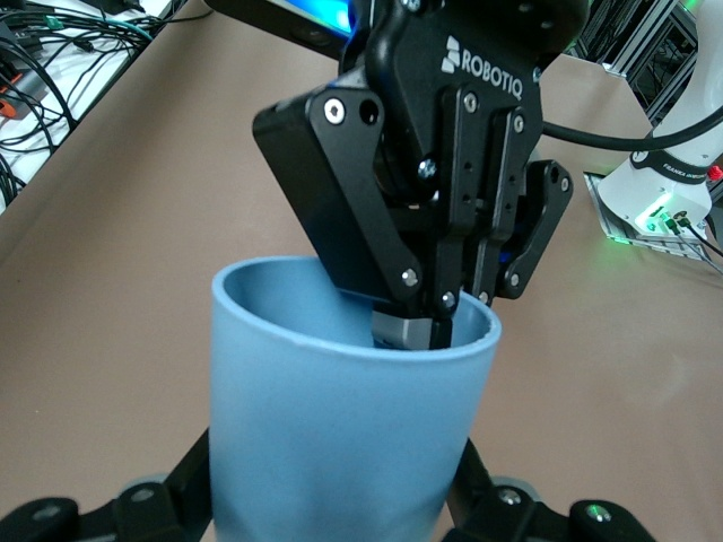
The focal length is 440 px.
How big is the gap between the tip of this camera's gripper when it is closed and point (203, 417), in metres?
0.354

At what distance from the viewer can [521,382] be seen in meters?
0.577

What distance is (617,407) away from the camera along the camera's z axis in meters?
0.586

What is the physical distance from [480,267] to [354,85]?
7.5 cm

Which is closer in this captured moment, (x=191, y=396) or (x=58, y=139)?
(x=191, y=396)

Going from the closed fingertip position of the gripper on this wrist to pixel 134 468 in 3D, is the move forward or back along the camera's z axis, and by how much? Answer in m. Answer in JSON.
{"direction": "forward", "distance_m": 0.259}

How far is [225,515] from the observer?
120 mm

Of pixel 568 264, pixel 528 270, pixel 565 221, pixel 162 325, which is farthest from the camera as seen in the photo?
pixel 565 221

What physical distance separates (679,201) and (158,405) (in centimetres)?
91.3

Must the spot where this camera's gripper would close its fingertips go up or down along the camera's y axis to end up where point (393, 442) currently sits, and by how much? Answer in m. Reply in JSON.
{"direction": "up", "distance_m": 0.023}

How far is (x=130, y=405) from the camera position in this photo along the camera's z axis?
1.497 feet

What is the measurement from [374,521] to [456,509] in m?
0.032

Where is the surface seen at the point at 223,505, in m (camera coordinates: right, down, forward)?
(-0.039, 0.063, 0.119)

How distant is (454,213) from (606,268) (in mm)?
729

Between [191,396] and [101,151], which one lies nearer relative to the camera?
[191,396]

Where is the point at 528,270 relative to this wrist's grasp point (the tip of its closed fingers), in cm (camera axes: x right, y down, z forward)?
(7.7, -6.4, 1.3)

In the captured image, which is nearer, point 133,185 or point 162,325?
point 162,325

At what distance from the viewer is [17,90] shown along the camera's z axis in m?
0.650

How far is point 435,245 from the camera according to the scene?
136 mm

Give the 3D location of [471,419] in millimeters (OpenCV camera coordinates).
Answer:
(29, 39, 119)

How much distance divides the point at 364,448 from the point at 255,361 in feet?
0.106

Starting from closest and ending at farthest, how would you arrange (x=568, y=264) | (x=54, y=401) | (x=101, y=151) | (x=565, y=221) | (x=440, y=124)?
(x=440, y=124), (x=54, y=401), (x=101, y=151), (x=568, y=264), (x=565, y=221)

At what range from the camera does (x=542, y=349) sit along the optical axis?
2.023ft

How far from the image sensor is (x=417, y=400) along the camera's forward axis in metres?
0.100

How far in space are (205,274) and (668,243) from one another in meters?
0.840

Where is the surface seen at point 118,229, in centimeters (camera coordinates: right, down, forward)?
(-33.2, -6.2, 58.4)

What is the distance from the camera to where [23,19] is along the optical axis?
2.445ft
